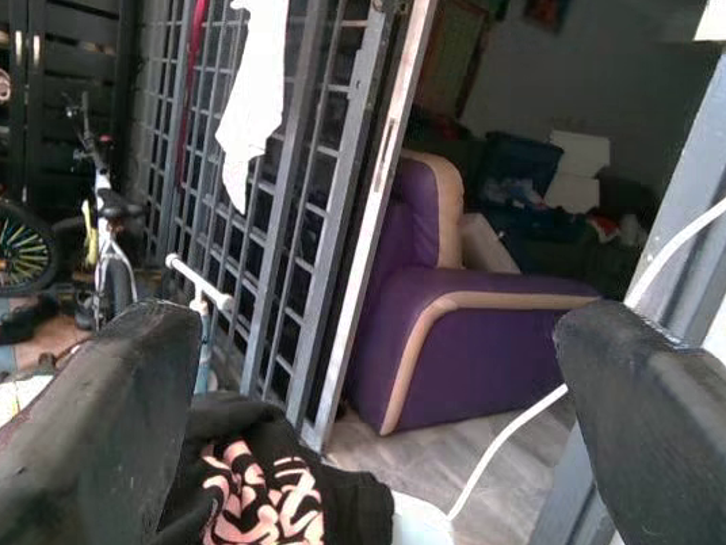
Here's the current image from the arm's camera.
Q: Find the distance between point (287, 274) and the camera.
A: Approximately 54.2 in.
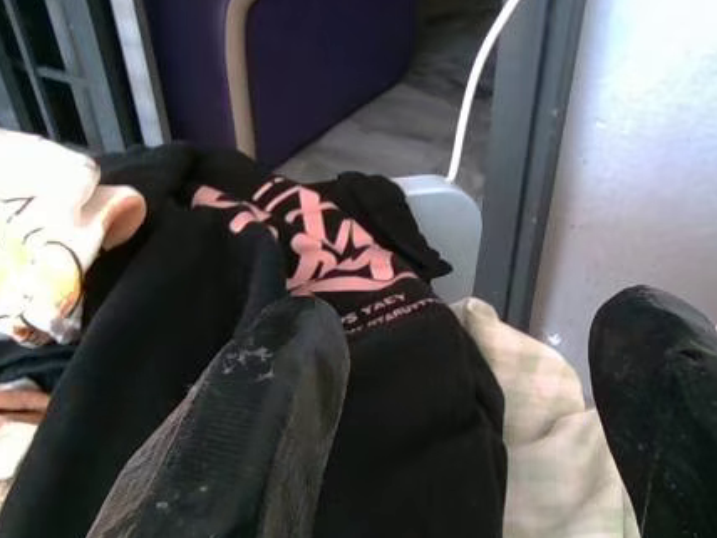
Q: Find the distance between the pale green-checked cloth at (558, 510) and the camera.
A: Approximately 9.0 in.
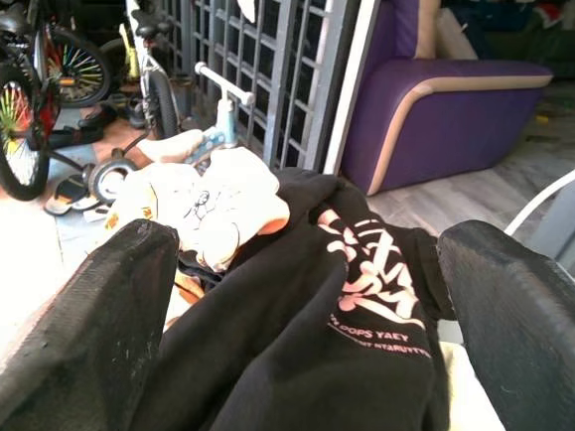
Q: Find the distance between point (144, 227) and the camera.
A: Approximately 3.6 in.
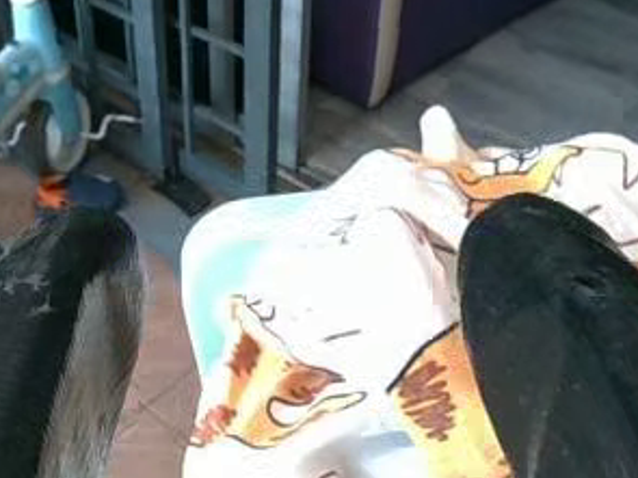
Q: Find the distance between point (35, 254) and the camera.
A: Approximately 3.2 in.
